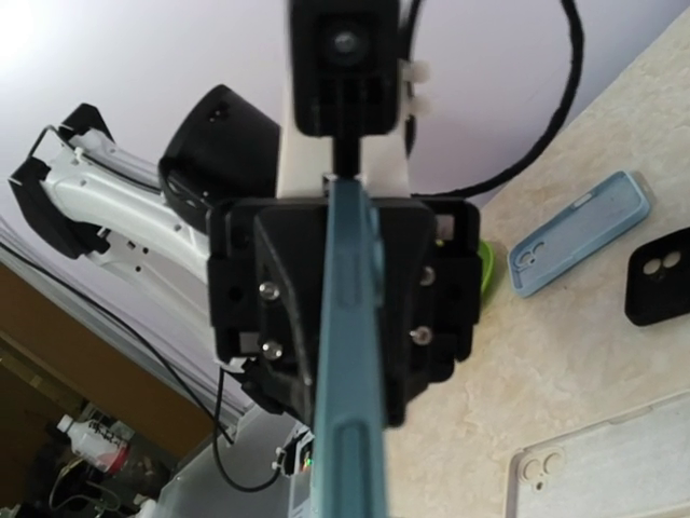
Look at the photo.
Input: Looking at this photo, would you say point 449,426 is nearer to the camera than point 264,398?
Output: Yes
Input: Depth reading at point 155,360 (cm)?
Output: 85.7 centimeters
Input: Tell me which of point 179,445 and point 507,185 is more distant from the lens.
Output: Point 179,445
